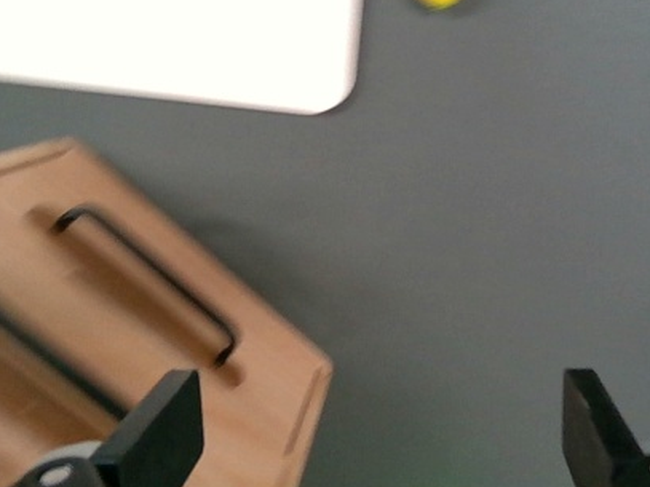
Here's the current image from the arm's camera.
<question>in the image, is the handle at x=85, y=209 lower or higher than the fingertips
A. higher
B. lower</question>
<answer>A</answer>
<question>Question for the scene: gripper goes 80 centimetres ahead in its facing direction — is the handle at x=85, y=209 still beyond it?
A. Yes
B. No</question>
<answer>B</answer>
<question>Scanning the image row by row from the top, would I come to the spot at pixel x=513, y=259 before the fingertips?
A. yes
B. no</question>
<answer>A</answer>
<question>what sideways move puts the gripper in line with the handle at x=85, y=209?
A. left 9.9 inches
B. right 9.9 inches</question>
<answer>A</answer>
